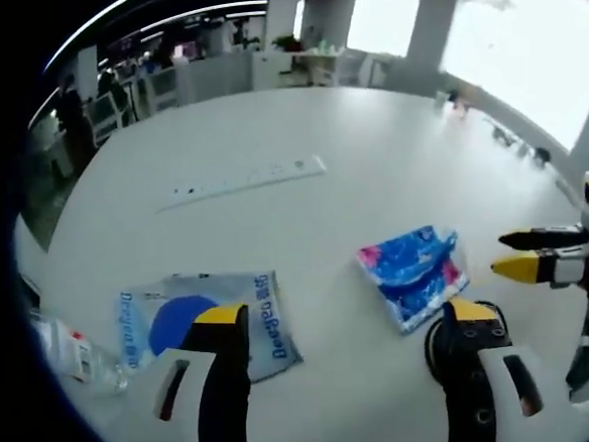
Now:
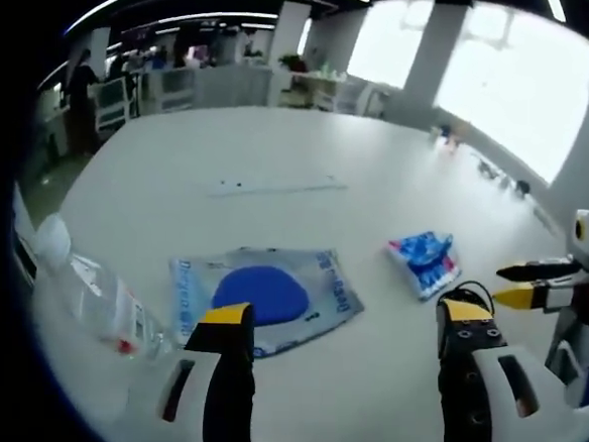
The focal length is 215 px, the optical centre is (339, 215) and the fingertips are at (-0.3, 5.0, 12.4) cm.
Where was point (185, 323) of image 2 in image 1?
[131, 356]
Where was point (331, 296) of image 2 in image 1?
[266, 337]
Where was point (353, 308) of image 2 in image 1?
[291, 356]
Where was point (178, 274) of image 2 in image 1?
[119, 308]
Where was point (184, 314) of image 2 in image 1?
[129, 348]
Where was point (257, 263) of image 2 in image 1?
[189, 293]
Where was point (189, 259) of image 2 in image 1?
[129, 291]
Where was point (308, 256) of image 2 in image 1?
[245, 281]
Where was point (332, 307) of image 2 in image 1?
[267, 351]
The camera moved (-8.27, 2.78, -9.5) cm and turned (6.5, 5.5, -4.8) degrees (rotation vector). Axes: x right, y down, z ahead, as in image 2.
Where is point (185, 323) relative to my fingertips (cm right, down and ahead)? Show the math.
Same point in image 1: (131, 356)
Lens distortion: too large to triangulate
Estimated depth ≈ 15.7 cm
Right of the camera ≈ -15.9 cm
Down from the camera ≈ 11.1 cm
Offset = (right, down, depth) - fingertips = (-15.9, 11.1, 15.7) - (-0.3, 5.0, 12.4) = (-15.6, 6.1, 3.3) cm
Would the fingertips close on that exact spot? no
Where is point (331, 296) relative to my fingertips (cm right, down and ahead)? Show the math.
Same point in image 1: (266, 337)
Lens distortion: too large to triangulate
Estimated depth ≈ 24.1 cm
Right of the camera ≈ -1.0 cm
Down from the camera ≈ 9.6 cm
Offset = (right, down, depth) - fingertips = (-1.0, 9.6, 24.1) - (-0.3, 5.0, 12.4) = (-0.7, 4.6, 11.7) cm
Would the fingertips close on that exact spot? no
